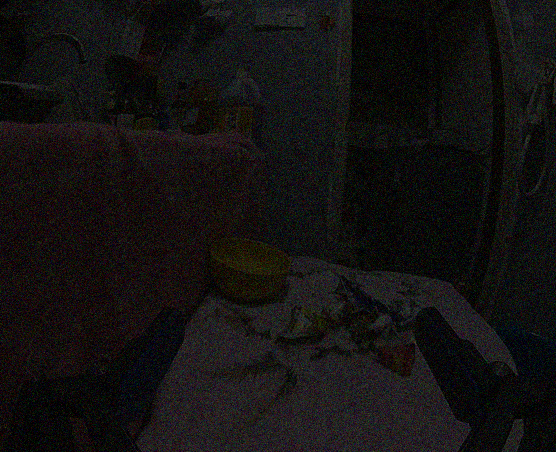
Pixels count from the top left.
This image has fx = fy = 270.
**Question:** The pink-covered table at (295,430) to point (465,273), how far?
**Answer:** 1.406 m

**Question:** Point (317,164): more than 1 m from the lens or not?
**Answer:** No

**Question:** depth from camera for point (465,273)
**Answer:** 1.197 m

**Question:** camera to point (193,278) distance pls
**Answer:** 0.373 m

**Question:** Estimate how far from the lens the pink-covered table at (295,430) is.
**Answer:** 0.196 m

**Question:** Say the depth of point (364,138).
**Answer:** 2.028 m

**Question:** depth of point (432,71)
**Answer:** 1.676 m

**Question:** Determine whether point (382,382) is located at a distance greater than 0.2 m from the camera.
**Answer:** Yes

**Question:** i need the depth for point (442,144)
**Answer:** 1.247 m

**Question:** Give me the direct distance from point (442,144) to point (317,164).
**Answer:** 0.898 m

